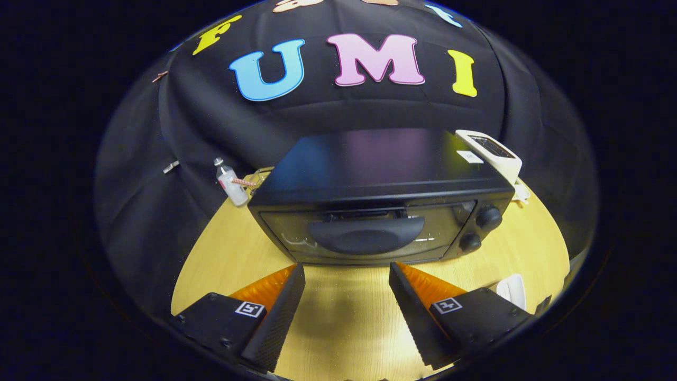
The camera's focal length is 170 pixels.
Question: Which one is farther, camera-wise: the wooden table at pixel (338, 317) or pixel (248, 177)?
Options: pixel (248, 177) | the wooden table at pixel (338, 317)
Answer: pixel (248, 177)

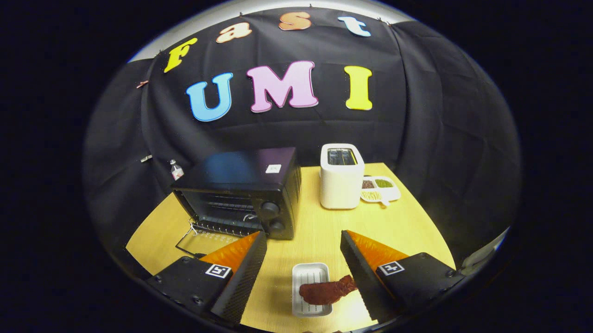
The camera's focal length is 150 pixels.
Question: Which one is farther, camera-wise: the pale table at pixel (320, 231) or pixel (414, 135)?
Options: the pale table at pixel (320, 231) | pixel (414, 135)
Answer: pixel (414, 135)

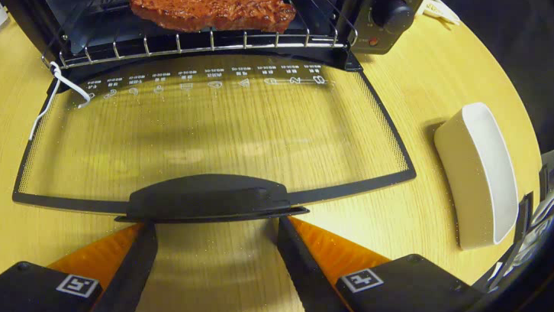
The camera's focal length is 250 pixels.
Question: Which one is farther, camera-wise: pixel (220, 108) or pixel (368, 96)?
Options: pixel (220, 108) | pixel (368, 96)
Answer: pixel (368, 96)

